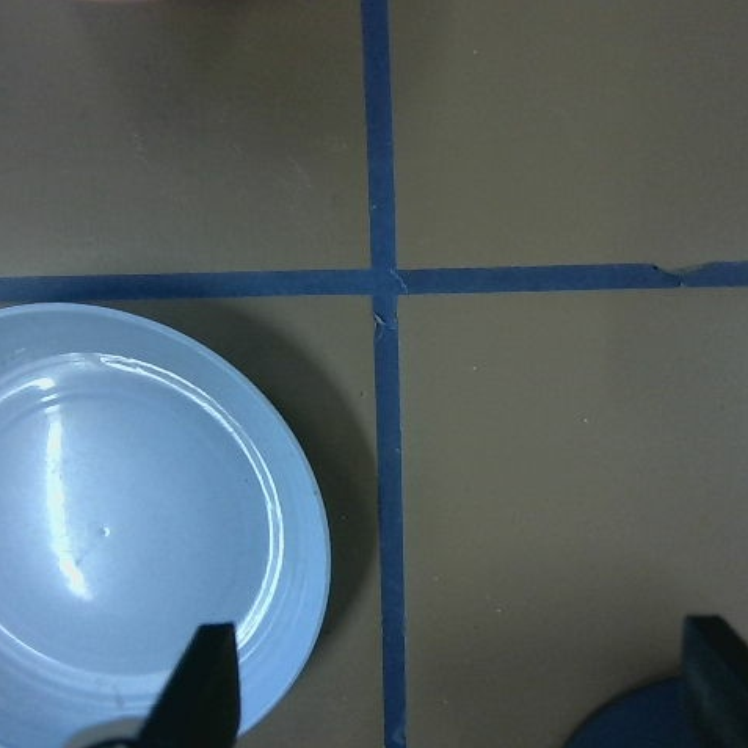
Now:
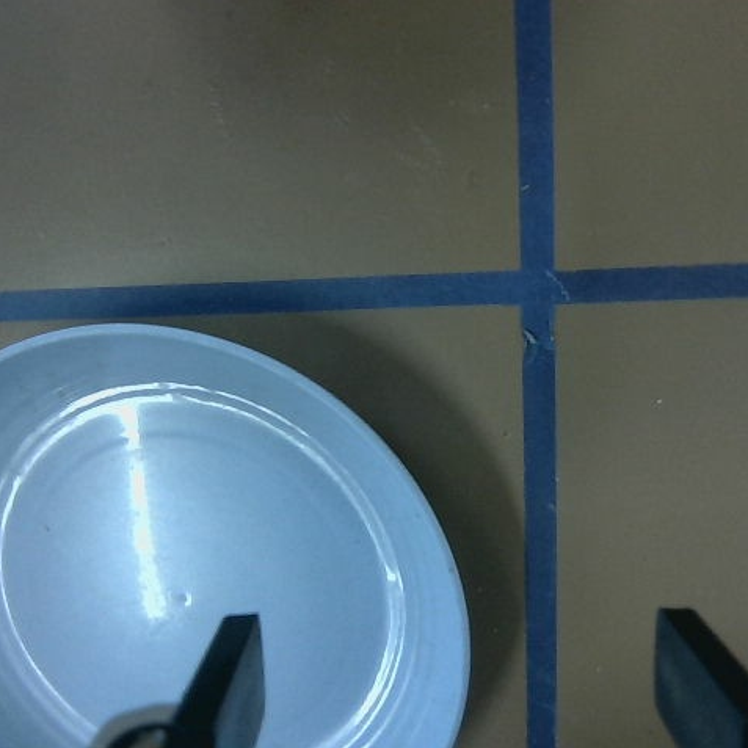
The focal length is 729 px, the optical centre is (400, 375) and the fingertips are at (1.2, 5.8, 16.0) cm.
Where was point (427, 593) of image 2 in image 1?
[301, 520]
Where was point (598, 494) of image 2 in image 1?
[432, 440]
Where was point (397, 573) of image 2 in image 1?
[277, 505]
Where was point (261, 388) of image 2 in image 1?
[170, 357]
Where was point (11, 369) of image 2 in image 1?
out of view
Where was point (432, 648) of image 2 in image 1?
[304, 564]
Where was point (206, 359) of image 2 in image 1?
[126, 334]
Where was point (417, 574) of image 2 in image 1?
[293, 506]
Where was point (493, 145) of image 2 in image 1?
[349, 174]
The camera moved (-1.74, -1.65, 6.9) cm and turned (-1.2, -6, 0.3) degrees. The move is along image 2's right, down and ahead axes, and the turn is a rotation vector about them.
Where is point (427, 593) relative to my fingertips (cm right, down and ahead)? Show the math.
In image 1: (301, 520)
Lens distortion: small
Corrected for the turn = (301, 520) rotated by (1.2, 6, -0.3) degrees = (379, 503)
Shift in y = 503 - 593 = -90 px
Pixels from centre = 503 - 375 = 128 px
Depth = (focal length * move down - pixels from centre * move ahead) / shift = (729 * (-1.65) - 128 * 6.9) / (-90) = (-1202.85 - 883.2) / (-90) = -2086.05 / (-90) = 23.2 cm
Right of the camera = (x - centre x) * depth / focal length = (427 - 400) * 23.2 / 729 = 0.9 cm
Down from the camera = (y - centre y) * depth / focal length = (593 - 375) * 23.2 / 729 = 6.9 cm
From the fingertips = (right, down, depth) - fingertips = (0.9, 6.9, 23.2) - (1.2, 5.8, 16.0) = (-0.3, 1.1, 7.2) cm
Between the fingers? no
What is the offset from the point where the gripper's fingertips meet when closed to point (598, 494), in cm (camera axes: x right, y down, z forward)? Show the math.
In image 1: (432, 440)
Lens distortion: small
Corrected for the turn = (432, 440) rotated by (1.2, 6, -0.3) degrees = (509, 425)
Shift in x = 509 - 598 = -89 px
Pixels from centre = 509 - 400 = 109 px
Depth = (focal length * move right - pixels from centre * move ahead) / shift = (729 * (-1.74) - 109 * 6.9) / (-89) = (-1268.46 - 752.1) / (-89) = -2020.56 / (-89) = 22.7 cm
Right of the camera = (x - centre x) * depth / focal length = (598 - 400) * 22.7 / 729 = 6.2 cm
Down from the camera = (y - centre y) * depth / focal length = (494 - 375) * 22.7 / 729 = 3.7 cm
From the fingertips = (right, down, depth) - fingertips = (6.2, 3.7, 22.7) - (1.2, 5.8, 16.0) = (5.0, -2.1, 6.7) cm
Between the fingers? no
